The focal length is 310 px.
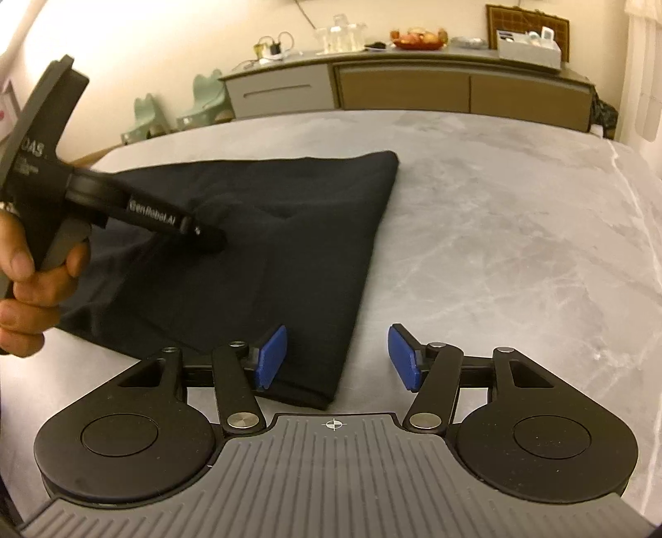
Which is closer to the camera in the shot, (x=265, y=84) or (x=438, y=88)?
(x=438, y=88)

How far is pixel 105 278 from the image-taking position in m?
0.25

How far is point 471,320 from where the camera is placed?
0.566 feet

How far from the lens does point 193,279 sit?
0.22 meters

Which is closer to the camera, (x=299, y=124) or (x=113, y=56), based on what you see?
(x=299, y=124)

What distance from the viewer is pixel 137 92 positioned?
6.112ft

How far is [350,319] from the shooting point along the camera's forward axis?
164mm

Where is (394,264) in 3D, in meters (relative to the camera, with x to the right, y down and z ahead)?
(0.040, -0.004, 0.213)

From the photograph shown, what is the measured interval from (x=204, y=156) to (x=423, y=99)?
1.07m

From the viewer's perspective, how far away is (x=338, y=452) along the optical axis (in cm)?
5.3

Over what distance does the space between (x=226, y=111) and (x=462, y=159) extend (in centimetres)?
187.7

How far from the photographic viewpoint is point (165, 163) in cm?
45.3

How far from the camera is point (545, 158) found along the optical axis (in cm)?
28.9

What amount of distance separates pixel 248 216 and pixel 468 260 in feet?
0.59

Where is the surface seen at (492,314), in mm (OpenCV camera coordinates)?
(95, 27, 172)

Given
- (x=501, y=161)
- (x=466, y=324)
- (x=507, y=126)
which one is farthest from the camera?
(x=507, y=126)

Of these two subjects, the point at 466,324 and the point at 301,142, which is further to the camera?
the point at 301,142

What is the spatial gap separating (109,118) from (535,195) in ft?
10.81

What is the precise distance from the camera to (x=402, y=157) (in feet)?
1.05

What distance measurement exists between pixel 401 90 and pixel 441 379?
1.36m

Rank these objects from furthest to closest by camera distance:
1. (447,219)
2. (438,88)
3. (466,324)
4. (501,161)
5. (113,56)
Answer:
(113,56) > (438,88) > (501,161) > (447,219) > (466,324)

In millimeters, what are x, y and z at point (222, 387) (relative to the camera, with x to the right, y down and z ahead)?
(-29, 30, 72)

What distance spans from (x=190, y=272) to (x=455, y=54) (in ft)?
4.25
